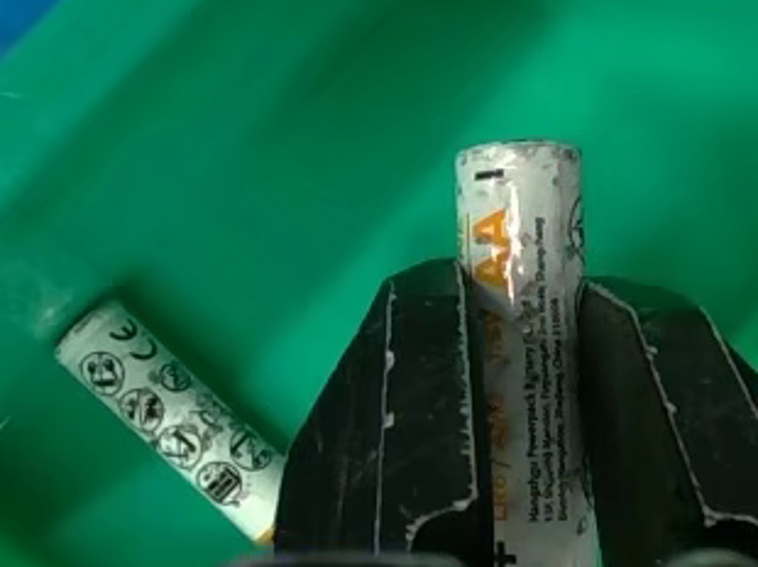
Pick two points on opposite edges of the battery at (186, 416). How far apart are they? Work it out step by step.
True size ≈ 1.3 cm
Edge pixels: (154, 450), (210, 392)
Size in the image = √((210 - 154)² + (450 - 392)²) = 81 px
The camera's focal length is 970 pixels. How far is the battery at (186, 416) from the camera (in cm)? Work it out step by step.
Depth = focal length × true size / size in the image = 970 × 1.3 / 81 = 15.6 cm
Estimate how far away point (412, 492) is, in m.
0.064
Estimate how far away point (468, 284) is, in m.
0.101
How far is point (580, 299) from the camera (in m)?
0.104
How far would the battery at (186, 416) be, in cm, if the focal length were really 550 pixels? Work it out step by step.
Depth = focal length × true size / size in the image = 550 × 1.3 / 81 = 8.8 cm
